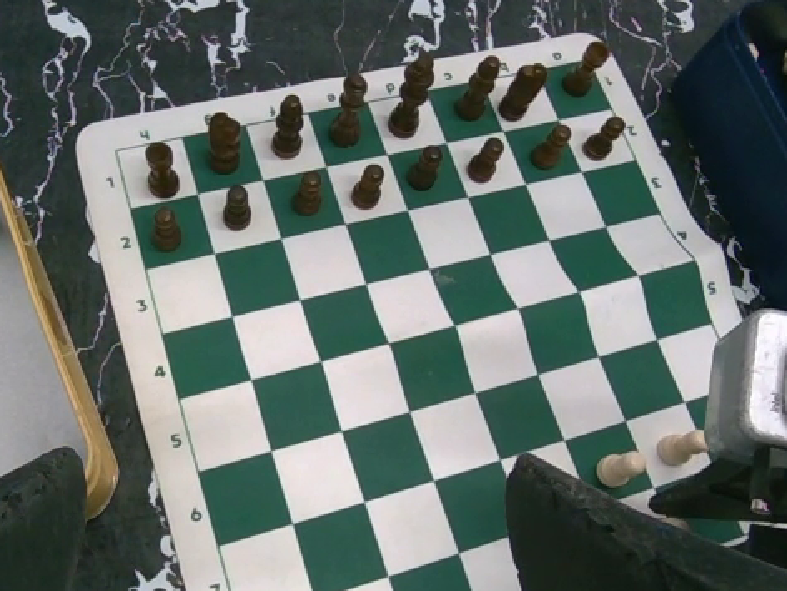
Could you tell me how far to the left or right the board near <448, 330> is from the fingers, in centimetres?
Approximately 7.8 cm right.
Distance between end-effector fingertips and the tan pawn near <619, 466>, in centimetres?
The gap is 26.1 cm.
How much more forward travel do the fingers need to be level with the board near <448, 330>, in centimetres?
18.4 cm along the approach axis.
